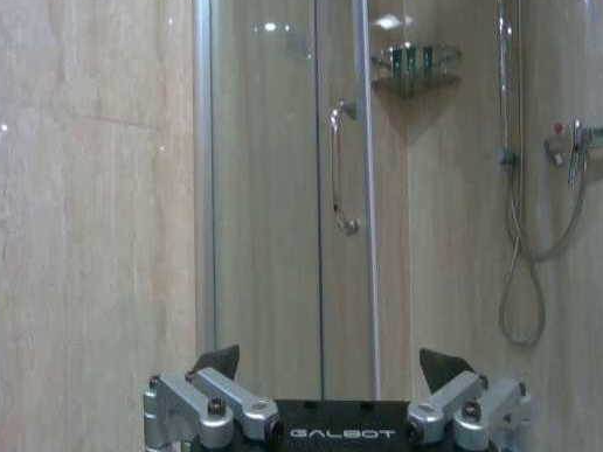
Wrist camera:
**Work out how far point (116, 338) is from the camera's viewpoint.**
30.6 inches or so.

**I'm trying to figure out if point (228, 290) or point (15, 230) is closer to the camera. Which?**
Point (15, 230).

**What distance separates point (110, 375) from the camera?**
30.2 inches from the camera.

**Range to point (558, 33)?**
Somewhere near 42.6 inches.

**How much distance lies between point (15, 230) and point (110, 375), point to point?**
I get 10.4 inches.

